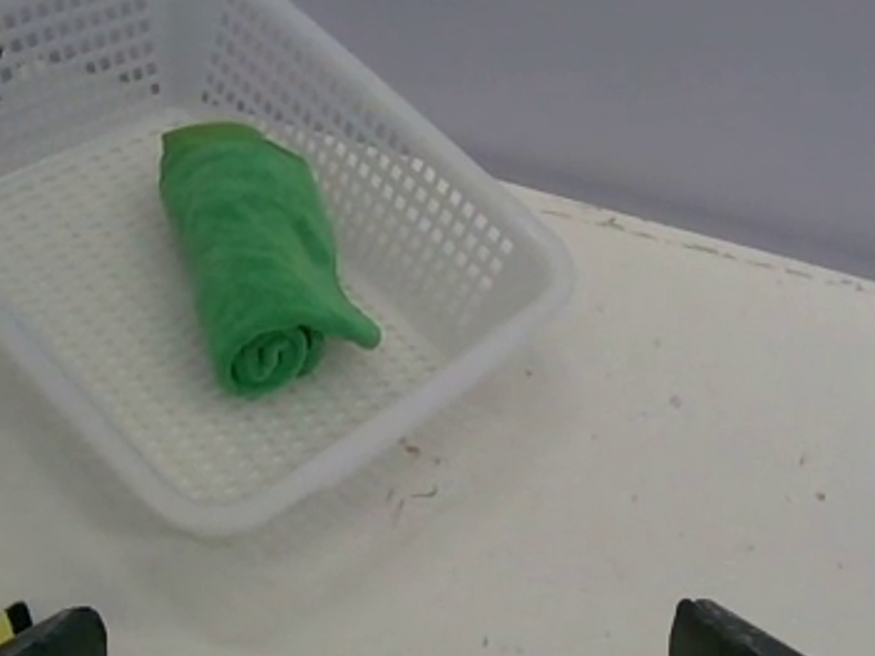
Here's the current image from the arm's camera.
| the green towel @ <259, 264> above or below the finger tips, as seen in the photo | Above. |
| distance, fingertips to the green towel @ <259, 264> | 39.1 centimeters. |
